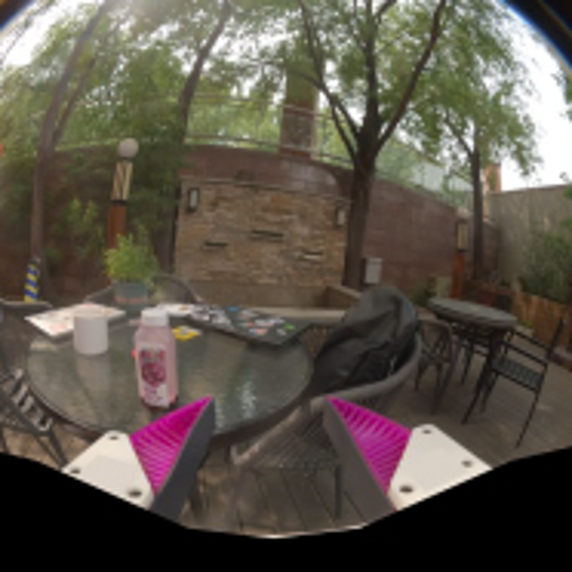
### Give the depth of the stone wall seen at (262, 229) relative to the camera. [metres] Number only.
3.57

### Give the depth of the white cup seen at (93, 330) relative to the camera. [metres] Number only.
0.47

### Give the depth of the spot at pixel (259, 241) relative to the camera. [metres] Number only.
3.58

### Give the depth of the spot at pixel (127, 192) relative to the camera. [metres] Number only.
2.37

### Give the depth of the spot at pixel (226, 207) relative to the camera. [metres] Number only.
3.35

